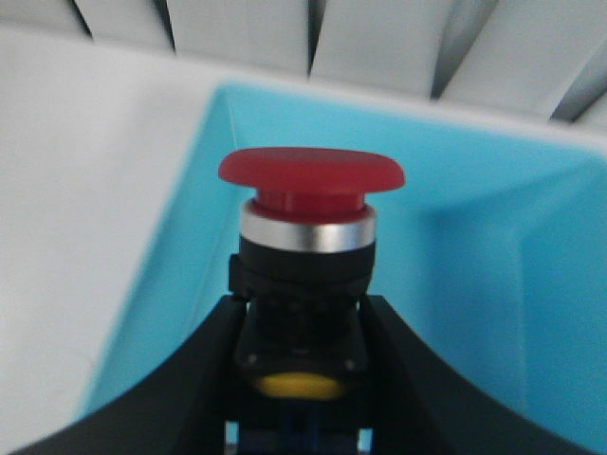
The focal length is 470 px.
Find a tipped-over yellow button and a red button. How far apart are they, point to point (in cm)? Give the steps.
Tipped-over yellow button: pixel (304, 386), depth: about 8.3 cm
Red button: pixel (306, 182), depth: about 8.2 cm
Gap across the image: about 3.6 cm
Depth gap = 8.3 - 8.2 = 0.1 cm
Distance = sqrt(gap across the image^2 + depth gap^2) = sqrt(3.6^2 + 0.1^2) = 3.6 cm
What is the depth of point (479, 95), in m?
0.407
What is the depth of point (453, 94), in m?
0.419
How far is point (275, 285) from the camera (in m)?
0.089
